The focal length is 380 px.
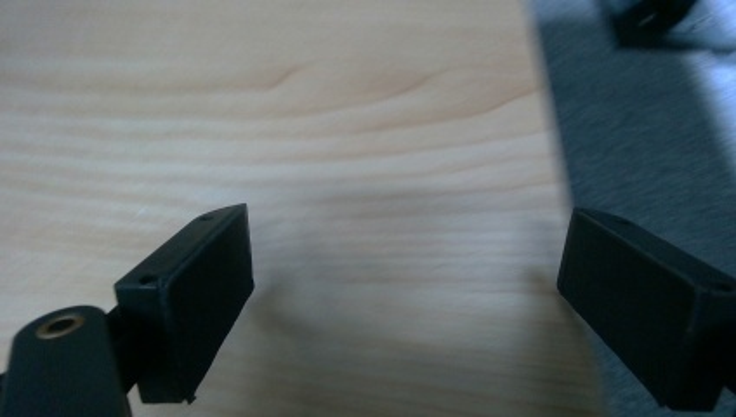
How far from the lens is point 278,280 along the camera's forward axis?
10.8 centimetres

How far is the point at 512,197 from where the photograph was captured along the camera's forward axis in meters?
0.119

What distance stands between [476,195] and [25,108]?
170mm

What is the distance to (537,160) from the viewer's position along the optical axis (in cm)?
12.5

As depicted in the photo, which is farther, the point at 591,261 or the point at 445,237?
the point at 445,237

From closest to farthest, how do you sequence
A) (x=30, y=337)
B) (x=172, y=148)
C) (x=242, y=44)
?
(x=30, y=337)
(x=172, y=148)
(x=242, y=44)

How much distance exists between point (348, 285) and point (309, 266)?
0.041 feet

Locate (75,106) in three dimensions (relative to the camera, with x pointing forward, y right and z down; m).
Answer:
(0.143, -0.111, -0.039)

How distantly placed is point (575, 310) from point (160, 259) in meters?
0.096

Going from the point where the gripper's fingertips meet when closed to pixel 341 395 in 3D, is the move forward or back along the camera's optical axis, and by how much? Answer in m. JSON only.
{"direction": "back", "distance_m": 0.019}

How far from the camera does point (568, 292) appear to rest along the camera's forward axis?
0.097 meters

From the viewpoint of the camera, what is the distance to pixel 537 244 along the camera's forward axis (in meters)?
0.112

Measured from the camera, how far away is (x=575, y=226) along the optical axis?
0.086 metres

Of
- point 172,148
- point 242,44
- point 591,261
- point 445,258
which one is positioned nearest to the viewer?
point 591,261

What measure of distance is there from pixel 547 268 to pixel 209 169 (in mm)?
111

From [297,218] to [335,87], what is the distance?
5.5cm

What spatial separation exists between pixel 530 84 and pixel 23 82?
19.9cm

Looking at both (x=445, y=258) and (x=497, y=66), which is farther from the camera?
(x=497, y=66)

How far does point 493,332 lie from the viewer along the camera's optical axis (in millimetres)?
101

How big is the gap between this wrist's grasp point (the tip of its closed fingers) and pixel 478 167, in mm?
36

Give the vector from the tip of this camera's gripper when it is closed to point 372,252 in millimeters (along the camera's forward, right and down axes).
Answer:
(-1, -7, 7)

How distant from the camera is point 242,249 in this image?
0.087m

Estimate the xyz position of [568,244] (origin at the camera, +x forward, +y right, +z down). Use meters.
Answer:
(0.088, 0.047, 0.008)

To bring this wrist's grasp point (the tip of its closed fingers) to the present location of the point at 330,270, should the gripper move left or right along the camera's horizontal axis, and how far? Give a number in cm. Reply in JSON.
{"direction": "left", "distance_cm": 1.9}

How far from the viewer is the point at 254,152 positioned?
0.424 feet

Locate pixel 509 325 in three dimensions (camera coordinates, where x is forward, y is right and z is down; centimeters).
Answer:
(10.1, 3.8, 3.2)
